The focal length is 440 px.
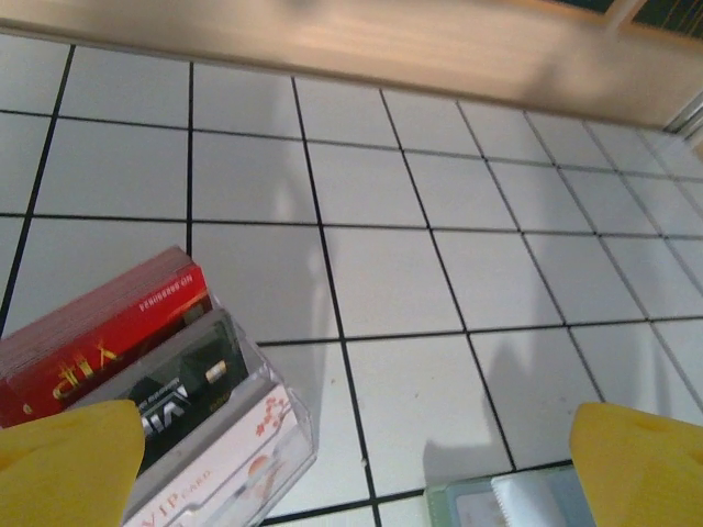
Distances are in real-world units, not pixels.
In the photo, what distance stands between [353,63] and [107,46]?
0.815 ft

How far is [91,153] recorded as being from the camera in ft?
1.068

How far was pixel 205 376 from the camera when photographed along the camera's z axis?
21.3 cm

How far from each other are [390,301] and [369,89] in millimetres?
267

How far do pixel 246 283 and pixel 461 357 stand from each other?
0.537 ft

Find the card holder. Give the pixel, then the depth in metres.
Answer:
(516, 500), 0.262 metres

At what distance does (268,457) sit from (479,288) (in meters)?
0.221

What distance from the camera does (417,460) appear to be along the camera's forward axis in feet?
0.873

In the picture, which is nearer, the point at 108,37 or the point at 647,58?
the point at 108,37

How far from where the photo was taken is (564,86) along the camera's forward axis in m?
0.579

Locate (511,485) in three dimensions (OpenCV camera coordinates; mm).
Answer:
(100, 136, 267)

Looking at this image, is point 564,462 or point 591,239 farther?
point 591,239

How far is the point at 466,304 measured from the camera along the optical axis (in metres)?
0.346

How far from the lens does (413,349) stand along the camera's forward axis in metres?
0.310

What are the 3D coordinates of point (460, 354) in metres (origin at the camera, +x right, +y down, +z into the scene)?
(0.082, 0.065, 0.319)

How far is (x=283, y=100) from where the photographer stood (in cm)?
42.6

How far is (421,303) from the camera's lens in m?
0.335

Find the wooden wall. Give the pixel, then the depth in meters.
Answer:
(439,56), 0.507 meters

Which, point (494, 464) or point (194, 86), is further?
point (194, 86)
